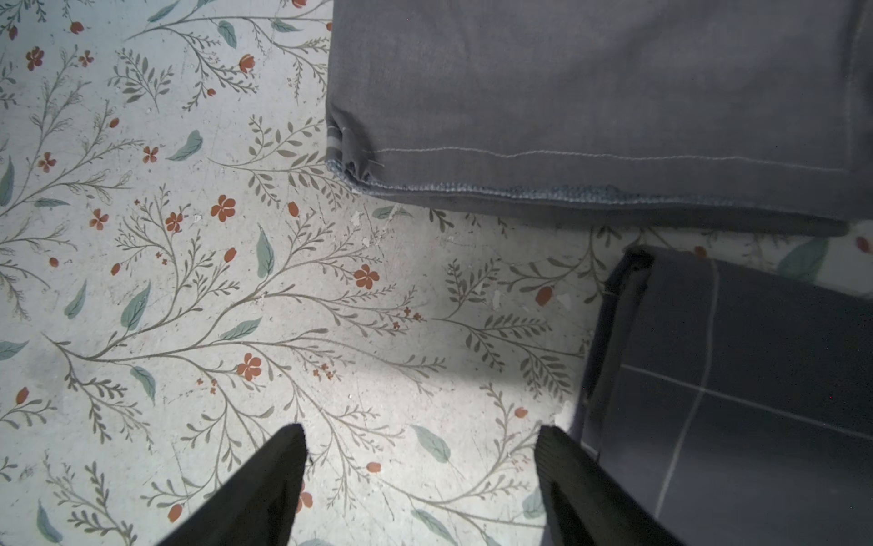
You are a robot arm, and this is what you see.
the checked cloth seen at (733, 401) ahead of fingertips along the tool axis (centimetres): 3.4
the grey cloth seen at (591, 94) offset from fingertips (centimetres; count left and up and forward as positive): -8.4, +9.2, +11.6
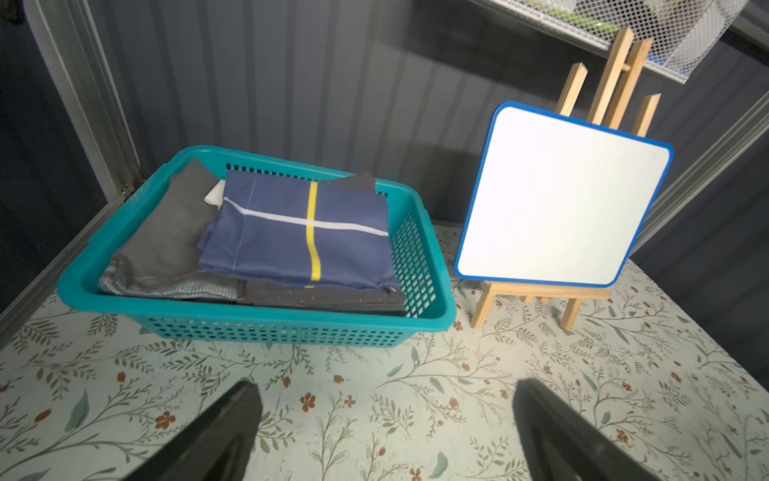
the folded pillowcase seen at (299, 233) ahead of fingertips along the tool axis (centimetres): 22.5
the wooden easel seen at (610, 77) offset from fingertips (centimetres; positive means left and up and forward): -27.6, +10.5, +31.1
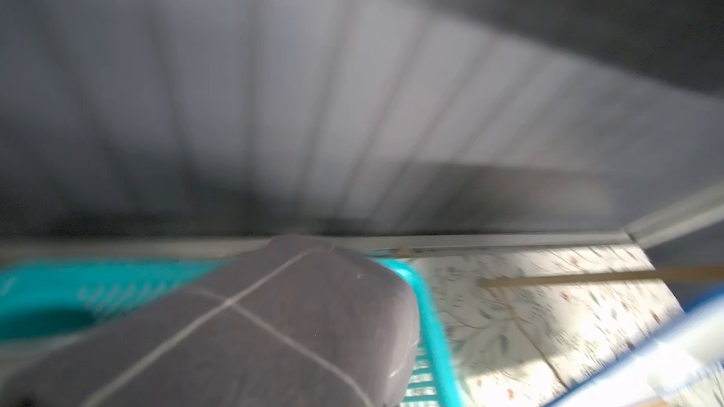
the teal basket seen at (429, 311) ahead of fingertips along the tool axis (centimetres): 14.2
